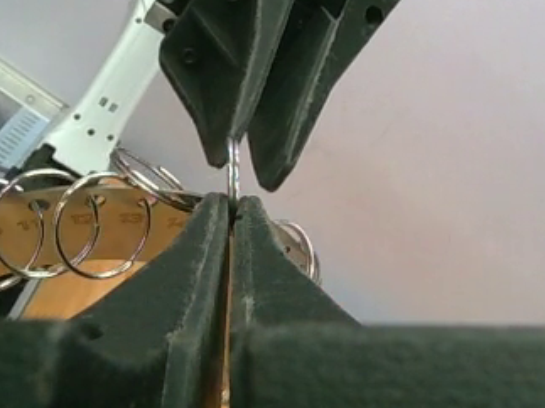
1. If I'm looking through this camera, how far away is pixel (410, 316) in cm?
104.2 cm
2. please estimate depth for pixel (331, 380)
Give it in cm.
3.3 cm
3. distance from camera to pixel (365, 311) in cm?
104.2 cm
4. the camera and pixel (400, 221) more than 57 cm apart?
yes
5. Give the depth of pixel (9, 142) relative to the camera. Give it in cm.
76.5 cm
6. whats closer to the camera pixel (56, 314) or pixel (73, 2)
pixel (56, 314)
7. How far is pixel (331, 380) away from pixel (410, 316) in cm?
104.3 cm
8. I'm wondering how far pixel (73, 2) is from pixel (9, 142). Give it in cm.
19.4 cm
